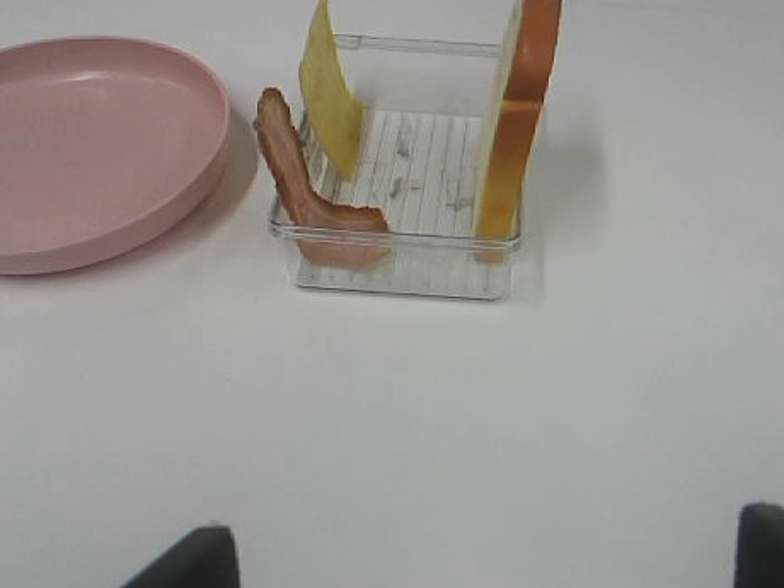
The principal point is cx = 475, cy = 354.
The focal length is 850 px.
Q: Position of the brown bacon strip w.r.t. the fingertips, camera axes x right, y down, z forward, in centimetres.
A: (-10.1, -13.9, 32.1)
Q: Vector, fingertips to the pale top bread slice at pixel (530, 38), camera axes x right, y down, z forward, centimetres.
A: (2.6, -18.1, 28.7)
